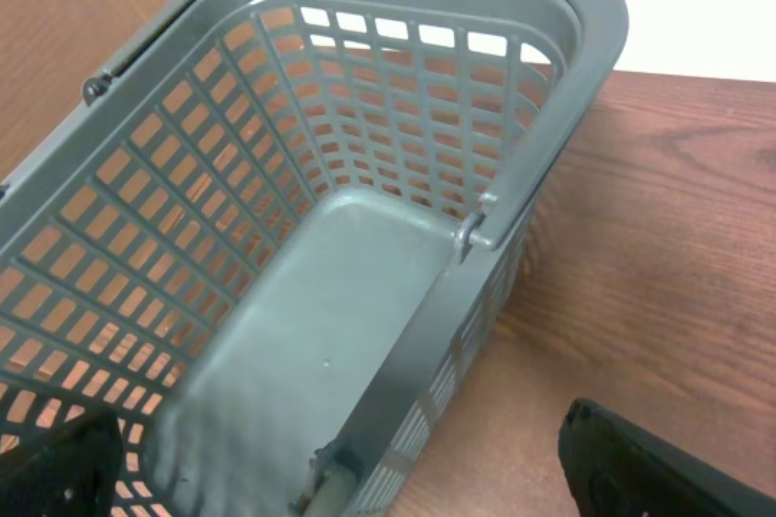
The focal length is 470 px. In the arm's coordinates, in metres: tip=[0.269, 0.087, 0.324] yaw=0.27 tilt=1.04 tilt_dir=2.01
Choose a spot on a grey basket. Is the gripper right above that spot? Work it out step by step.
Grey basket: at (227, 272)
Where the gripper would land: (389, 467)
Error right in the picture ≈ -0.189 m
Error up in the picture ≈ 0.212 m
Picture right, in the arm's axes = (cos(yaw), sin(yaw)) = (cos(0.27), sin(0.27)) = (0.964, 0.267)
Picture up, in the arm's axes = (-sin(yaw), cos(yaw)) = (-0.267, 0.964)
Move = error right * picture right + error up * picture up = -0.189 * (0.964, 0.267) + 0.212 * (-0.267, 0.964) = (-0.239, 0.154) m
Goal = tip + move = (0.269, 0.087) + (-0.239, 0.154) = (0.030, 0.241) m
Distance to move = sqrt((-0.239)^2 + 0.154^2) = 0.284 m
Lined up (within 0.02 m)? 0.284 >= 0.02, so no
